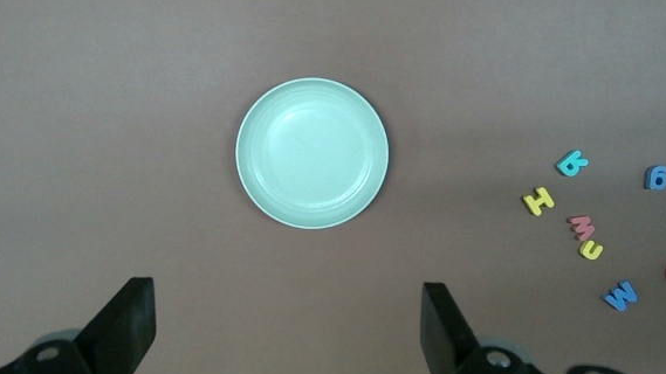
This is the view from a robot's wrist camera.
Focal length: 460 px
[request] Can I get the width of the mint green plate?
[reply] 0.198 meters.
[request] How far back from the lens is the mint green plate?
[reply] 0.614 meters.
